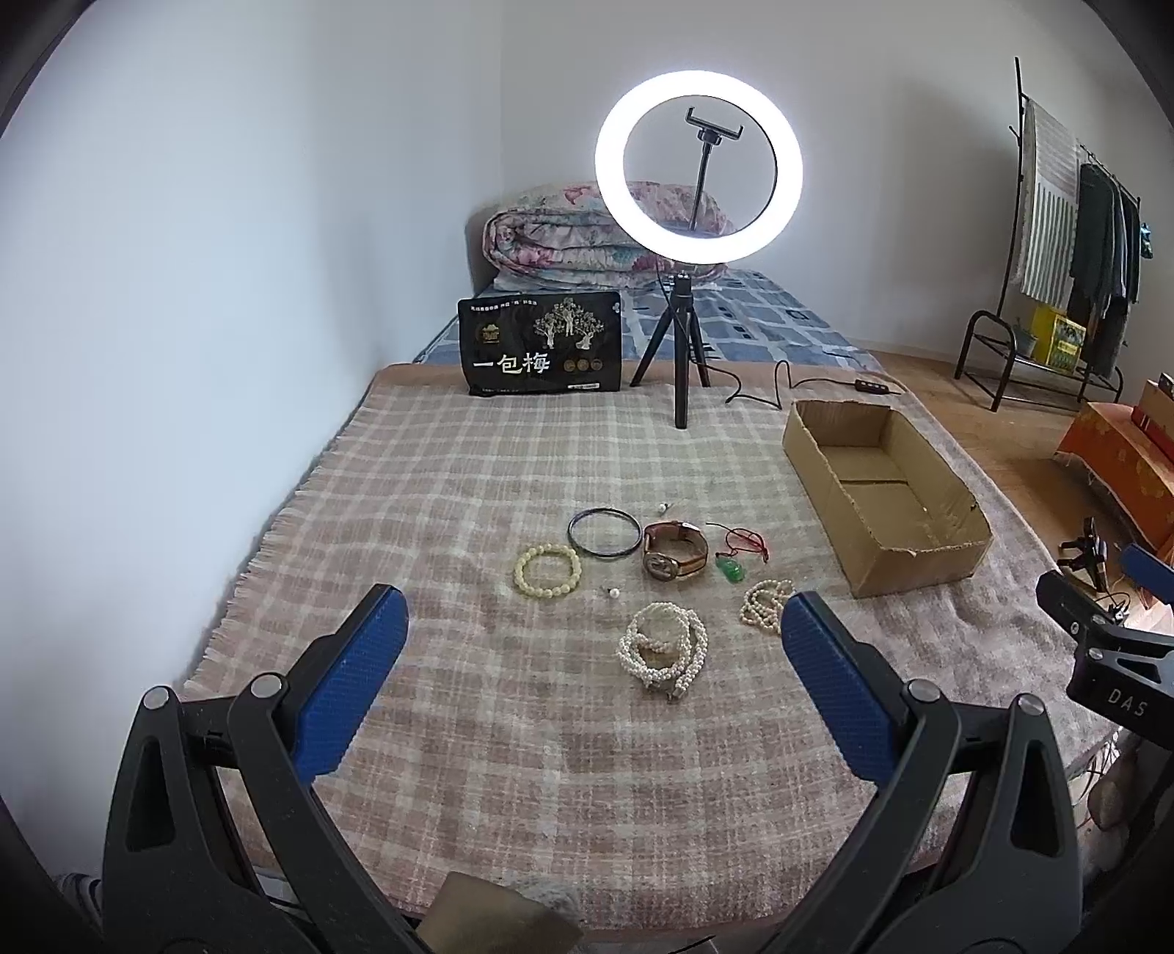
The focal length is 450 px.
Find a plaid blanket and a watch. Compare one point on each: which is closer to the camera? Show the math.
Plaid blanket: at (507, 753), depth ≈ 25.1 cm
Watch: at (662, 568), depth ≈ 37.6 cm
Compare the depths: 25.1 < 37.6
Closer to the camera: plaid blanket
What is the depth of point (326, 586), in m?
0.356
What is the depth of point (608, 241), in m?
1.185
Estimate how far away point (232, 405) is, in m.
0.363
